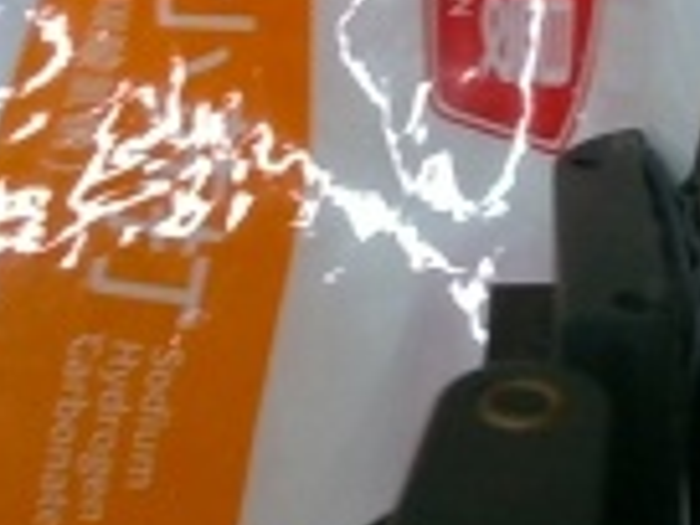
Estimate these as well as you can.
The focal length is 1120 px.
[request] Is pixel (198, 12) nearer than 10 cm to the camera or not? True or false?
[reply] false
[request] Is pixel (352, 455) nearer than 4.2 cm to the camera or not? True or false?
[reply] false
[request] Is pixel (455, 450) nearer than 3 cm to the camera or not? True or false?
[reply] false
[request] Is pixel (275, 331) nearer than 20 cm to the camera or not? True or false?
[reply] true
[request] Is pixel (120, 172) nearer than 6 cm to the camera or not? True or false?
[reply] false
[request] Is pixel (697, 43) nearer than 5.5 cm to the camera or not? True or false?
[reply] false
